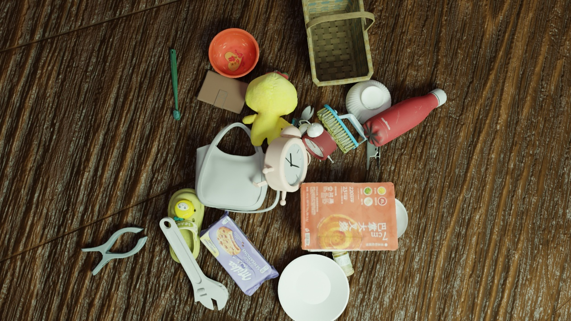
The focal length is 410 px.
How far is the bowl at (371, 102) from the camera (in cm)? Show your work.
Edges: (347, 111), (386, 87)
Physical size ≈ 11.8 cm
Size in pixels = √((386 - 347)² + (111 - 87)²) = 46 px
Depth = focal length · physical size / size in pixels = 410 · 11.8 / 46 = 105.2 cm
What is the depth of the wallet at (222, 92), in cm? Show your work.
Edges: (201, 86), (244, 101)
Physical size ≈ 12.1 cm
Size in pixels = √((244 - 201)² + (101 - 86)²) = 46 px
Depth = focal length · physical size / size in pixels = 410 · 12.1 / 46 = 107.8 cm
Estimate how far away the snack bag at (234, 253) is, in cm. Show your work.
Edges: (211, 224), (261, 284)
Physical size ≈ 19.5 cm
Size in pixels = √((261 - 211)² + (284 - 224)²) = 78 px
Depth = focal length · physical size / size in pixels = 410 · 19.5 / 78 = 102.5 cm
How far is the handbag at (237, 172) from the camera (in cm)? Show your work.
Edges: (237, 122), (237, 212)
Physical size ≈ 22.8 cm
Size in pixels = 212 - 122 = 90 px
Depth = focal length · physical size / size in pixels = 410 · 22.8 / 90 = 103.9 cm
